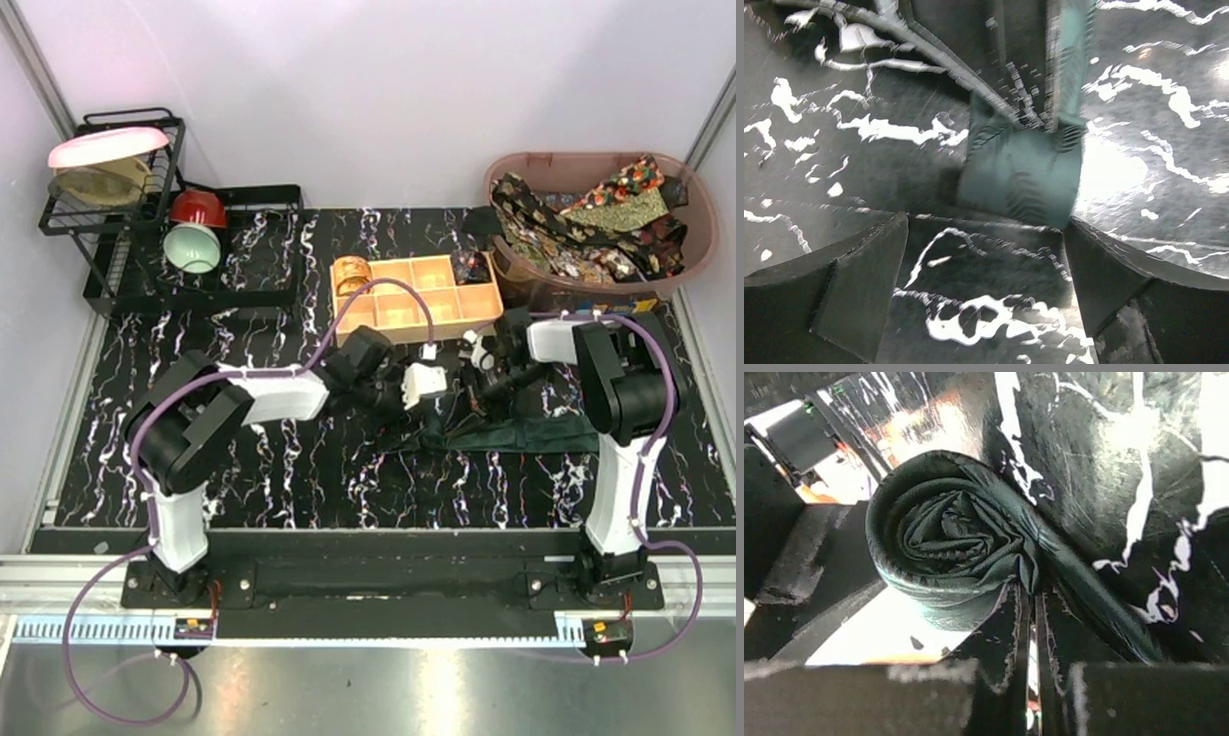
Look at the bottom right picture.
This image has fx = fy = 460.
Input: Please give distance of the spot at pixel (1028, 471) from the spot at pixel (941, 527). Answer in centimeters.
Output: 4.7 centimeters
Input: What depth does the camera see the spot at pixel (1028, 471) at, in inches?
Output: 4.2 inches
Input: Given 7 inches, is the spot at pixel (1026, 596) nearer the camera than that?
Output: yes
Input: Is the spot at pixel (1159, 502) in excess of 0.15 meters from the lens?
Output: no
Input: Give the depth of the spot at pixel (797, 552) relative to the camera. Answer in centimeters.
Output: 19.7 centimeters
